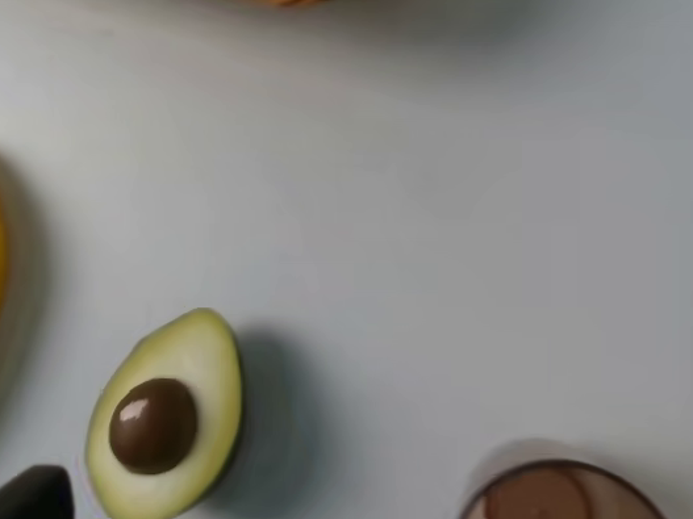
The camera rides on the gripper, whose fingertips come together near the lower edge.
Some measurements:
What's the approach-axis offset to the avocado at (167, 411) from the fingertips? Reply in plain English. The approach-axis offset between the TCP and the avocado at (167, 411) is 16.3 centimeters.
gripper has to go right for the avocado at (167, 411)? No.
